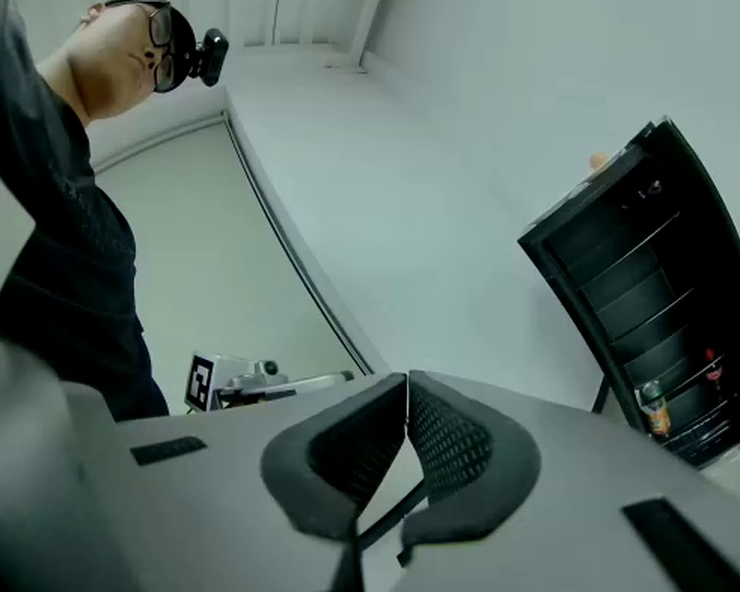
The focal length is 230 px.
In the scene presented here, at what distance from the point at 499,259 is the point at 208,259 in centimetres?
123.6

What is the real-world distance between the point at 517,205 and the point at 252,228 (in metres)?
1.296

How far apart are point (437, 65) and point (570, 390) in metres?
1.878

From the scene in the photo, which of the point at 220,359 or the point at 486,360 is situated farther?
the point at 486,360

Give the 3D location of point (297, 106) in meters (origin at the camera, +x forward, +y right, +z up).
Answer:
(0.957, -0.426, 0.970)

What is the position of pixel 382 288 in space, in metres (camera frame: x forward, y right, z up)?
(0.739, 0.038, 0.024)

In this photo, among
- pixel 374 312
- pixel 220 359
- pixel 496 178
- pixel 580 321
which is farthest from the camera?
pixel 496 178

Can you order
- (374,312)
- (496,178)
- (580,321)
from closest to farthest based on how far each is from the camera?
(580,321)
(374,312)
(496,178)

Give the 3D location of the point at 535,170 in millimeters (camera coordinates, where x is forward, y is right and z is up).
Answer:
(808, 785, 592)

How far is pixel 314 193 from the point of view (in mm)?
796

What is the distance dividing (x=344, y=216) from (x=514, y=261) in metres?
0.815

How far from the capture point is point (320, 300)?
88.2 cm

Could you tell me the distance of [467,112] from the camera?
917 millimetres

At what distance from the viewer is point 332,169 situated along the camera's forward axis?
85.9 centimetres

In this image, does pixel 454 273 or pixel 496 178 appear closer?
pixel 454 273

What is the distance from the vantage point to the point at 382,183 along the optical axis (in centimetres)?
90.1

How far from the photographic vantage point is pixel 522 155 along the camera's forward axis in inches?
32.42

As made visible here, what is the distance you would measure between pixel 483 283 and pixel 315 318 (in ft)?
2.203

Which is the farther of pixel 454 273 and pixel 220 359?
pixel 454 273

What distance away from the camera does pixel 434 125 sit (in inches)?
44.00

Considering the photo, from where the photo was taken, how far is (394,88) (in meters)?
1.182

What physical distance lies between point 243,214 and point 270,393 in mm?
959

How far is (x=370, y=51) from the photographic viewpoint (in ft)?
3.762
